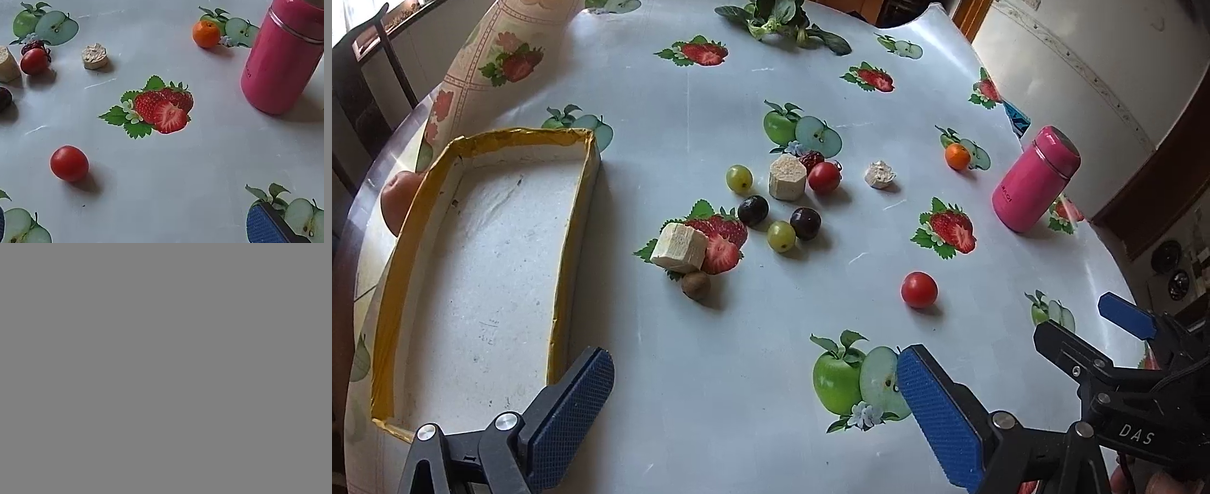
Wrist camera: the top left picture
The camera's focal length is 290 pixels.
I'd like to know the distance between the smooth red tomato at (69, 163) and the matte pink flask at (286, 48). 216 mm
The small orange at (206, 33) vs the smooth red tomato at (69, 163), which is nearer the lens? the smooth red tomato
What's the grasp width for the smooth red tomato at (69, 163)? 34 mm
